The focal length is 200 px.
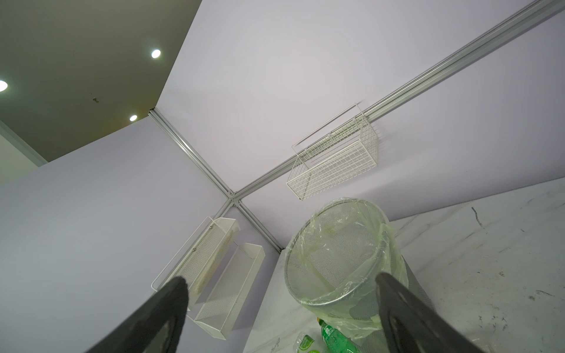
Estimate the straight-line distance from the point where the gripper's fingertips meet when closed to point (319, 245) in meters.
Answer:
0.519

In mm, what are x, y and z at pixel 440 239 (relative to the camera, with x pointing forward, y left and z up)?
(577, -470, -187)

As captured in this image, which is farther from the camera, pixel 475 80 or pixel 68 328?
pixel 68 328

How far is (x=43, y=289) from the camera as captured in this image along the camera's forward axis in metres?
0.555

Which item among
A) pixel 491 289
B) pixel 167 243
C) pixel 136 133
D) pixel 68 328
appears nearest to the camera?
pixel 491 289

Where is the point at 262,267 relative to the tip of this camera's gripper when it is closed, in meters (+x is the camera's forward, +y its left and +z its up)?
(0.930, 0.087, -0.419)

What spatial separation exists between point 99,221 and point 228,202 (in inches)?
19.63

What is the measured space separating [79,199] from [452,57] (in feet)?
3.753

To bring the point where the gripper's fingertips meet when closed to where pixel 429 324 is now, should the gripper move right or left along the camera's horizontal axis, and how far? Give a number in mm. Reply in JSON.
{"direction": "right", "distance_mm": 48}

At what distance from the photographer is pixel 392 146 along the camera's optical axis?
62.1 centimetres

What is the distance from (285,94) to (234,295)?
31.18 inches

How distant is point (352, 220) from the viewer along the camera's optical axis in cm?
54.4

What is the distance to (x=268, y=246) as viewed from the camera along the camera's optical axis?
1.110 m

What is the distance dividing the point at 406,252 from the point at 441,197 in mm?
209

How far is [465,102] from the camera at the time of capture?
1.632 feet

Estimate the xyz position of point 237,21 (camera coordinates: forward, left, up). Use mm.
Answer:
(584, 124, 411)

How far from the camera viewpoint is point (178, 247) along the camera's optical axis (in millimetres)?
815

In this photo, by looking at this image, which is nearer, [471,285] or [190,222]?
[471,285]

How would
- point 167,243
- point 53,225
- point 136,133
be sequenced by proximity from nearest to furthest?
point 53,225 → point 167,243 → point 136,133

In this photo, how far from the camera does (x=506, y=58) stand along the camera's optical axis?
43.2 centimetres

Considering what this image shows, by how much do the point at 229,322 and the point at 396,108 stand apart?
0.843m

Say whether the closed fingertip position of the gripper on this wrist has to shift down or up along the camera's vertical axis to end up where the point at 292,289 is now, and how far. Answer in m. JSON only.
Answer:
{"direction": "down", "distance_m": 0.191}

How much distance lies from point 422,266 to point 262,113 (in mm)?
665

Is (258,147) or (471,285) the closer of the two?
(471,285)

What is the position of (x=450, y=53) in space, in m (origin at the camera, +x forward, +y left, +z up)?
(0.459, -0.398, 0.254)

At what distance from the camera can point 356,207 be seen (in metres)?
0.508

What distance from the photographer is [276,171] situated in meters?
0.839
